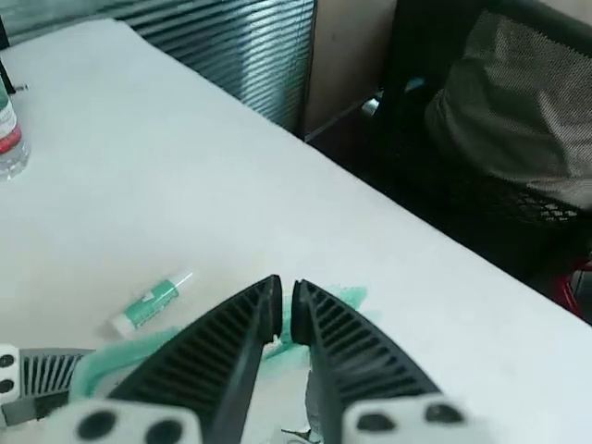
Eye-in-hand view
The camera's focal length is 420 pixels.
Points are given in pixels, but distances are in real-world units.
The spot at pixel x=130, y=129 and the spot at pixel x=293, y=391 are 0.391 metres apart.
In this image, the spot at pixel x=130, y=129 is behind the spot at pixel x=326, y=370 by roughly 0.458 metres.
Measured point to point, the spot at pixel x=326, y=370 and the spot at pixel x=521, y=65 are 0.838 metres apart.
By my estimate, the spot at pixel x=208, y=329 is 0.110 metres from the camera.
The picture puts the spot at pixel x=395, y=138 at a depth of 1.035 metres.
